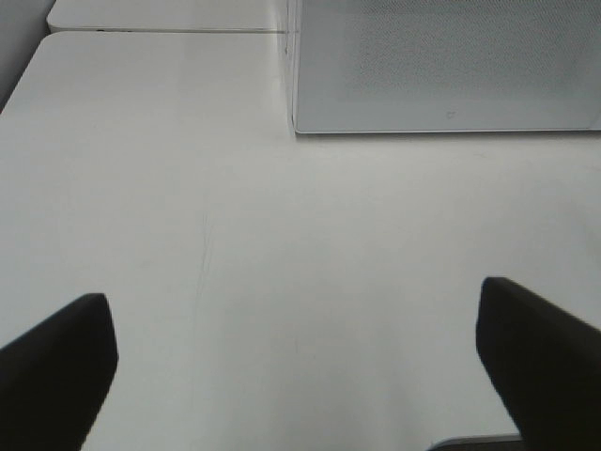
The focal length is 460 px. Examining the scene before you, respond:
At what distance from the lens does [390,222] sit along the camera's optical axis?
474 millimetres

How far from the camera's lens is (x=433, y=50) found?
0.476 m

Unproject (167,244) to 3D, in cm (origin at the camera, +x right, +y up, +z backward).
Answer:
(-12.6, -3.8, -44.6)

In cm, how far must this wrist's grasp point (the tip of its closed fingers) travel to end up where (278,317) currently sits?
28.7

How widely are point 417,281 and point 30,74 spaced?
1.835ft

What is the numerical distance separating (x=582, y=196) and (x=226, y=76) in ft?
1.499

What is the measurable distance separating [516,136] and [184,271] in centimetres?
42.3

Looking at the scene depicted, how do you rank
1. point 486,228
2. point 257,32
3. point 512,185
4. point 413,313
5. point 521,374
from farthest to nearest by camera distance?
point 257,32, point 512,185, point 486,228, point 413,313, point 521,374

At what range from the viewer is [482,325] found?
120 mm

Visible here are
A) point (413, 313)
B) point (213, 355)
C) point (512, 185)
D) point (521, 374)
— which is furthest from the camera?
point (512, 185)

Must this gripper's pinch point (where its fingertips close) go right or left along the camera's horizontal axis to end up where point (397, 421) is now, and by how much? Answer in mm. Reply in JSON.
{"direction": "right", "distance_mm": 73}

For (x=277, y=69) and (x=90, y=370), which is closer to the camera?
(x=90, y=370)

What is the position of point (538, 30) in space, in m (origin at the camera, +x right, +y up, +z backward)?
(0.241, 0.176, -0.471)

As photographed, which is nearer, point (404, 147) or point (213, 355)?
point (213, 355)

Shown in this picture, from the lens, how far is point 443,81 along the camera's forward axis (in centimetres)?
50.5

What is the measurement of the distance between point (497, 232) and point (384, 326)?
0.164 m

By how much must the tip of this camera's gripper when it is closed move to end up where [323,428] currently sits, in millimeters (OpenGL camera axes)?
(18, -132, -221)

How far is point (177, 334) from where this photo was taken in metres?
0.386

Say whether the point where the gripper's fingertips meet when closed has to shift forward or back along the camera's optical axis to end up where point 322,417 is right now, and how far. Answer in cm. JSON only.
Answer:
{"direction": "forward", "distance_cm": 22.6}

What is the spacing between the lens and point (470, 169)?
1.737 feet

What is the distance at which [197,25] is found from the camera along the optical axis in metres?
0.719

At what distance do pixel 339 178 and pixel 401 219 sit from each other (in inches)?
3.26

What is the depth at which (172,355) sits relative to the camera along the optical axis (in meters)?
0.374

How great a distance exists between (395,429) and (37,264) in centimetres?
34.0

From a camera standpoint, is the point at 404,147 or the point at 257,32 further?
the point at 257,32

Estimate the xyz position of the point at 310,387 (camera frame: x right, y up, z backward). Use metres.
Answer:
(0.009, -0.141, -0.361)

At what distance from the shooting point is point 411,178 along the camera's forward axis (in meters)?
0.516
